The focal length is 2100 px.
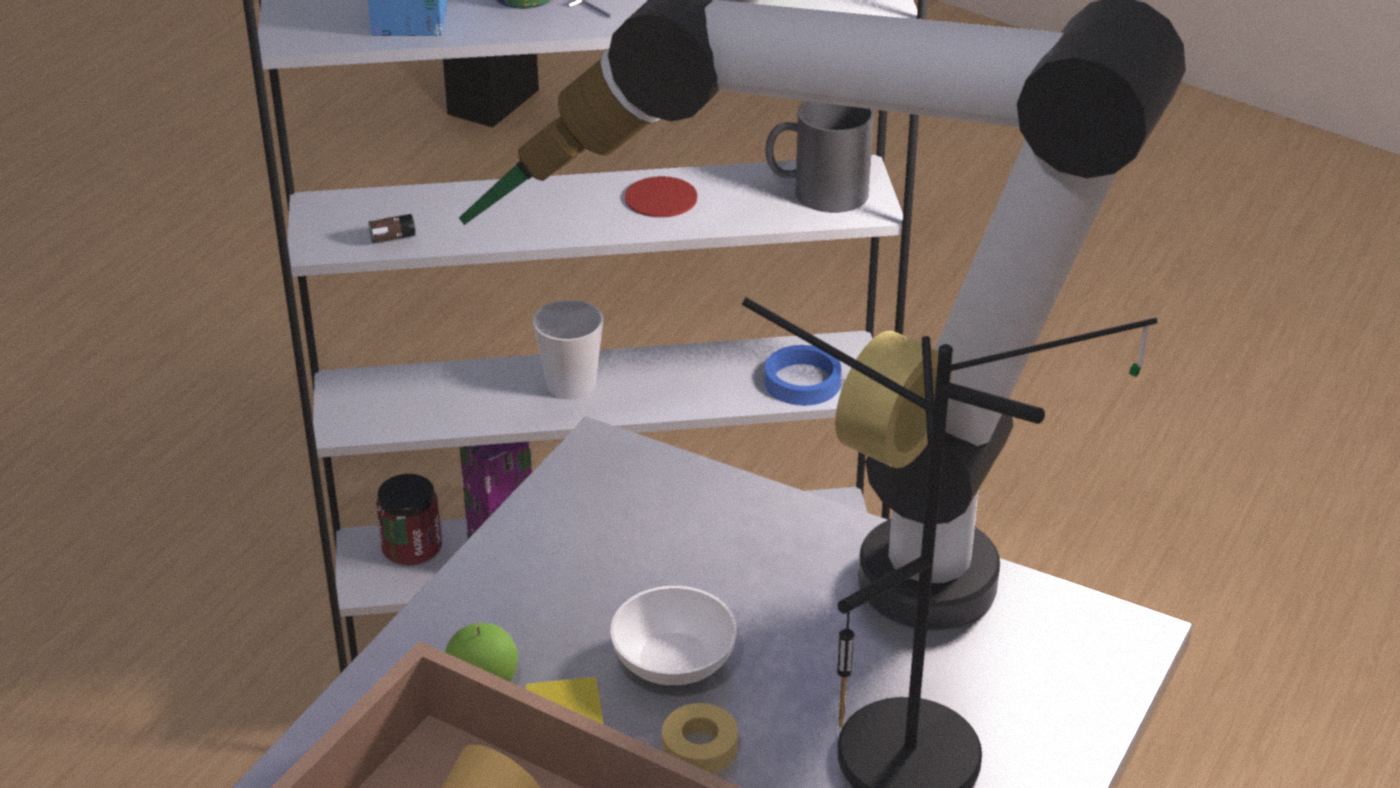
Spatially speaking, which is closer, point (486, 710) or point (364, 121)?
point (486, 710)

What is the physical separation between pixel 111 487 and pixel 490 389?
38.36 inches

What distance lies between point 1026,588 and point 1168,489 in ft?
4.568

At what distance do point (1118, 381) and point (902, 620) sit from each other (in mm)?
1692

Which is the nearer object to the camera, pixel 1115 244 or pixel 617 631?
pixel 617 631

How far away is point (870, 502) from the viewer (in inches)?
129.45

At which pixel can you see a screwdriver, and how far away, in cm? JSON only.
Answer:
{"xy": [844, 666], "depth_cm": 161.3}

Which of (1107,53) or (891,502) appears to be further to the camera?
(891,502)

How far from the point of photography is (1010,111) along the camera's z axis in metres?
1.637

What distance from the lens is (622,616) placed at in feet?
6.281

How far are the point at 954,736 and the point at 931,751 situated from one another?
0.091 feet

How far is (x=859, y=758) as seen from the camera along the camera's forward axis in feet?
5.905

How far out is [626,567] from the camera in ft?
6.606

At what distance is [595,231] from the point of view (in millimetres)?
2427

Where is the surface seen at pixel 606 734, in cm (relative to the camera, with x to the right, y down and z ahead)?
(-7.8, 28.3, 173.9)

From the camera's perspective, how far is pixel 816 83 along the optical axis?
1.735m

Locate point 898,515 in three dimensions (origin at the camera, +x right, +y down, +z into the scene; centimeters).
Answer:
(18.2, 11.1, 192.2)

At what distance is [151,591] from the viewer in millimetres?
3124
